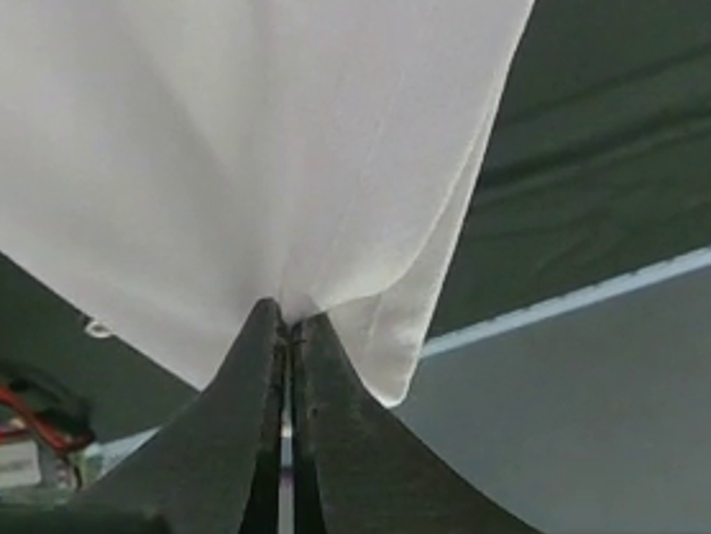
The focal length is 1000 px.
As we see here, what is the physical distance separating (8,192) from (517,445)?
21.4cm

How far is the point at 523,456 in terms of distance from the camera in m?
0.363

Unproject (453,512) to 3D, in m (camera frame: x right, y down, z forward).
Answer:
(0.003, 0.008, 0.034)

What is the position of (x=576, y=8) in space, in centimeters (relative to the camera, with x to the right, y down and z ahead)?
(4.7, -5.5, 21.2)

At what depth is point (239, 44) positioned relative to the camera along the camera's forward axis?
18.5 cm

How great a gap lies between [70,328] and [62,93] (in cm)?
9.6

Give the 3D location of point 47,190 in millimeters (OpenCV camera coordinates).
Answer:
(-65, -16, 207)

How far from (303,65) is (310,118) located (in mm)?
10

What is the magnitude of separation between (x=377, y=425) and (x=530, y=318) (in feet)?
0.713

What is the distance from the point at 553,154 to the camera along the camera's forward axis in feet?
0.815

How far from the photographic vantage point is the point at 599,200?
0.267 metres

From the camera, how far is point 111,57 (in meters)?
0.187

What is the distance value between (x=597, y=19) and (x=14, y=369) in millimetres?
183

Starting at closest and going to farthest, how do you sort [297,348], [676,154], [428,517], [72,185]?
[428,517] < [297,348] < [72,185] < [676,154]

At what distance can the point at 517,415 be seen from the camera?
1.141 ft

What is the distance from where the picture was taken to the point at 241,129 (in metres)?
0.191

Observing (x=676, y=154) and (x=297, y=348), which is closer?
(x=297, y=348)

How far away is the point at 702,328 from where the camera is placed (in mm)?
335

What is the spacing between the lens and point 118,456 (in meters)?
0.327

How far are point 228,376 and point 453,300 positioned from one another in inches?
7.35

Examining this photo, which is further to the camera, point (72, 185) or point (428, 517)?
point (72, 185)

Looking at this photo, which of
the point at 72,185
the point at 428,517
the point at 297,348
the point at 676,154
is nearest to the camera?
the point at 428,517
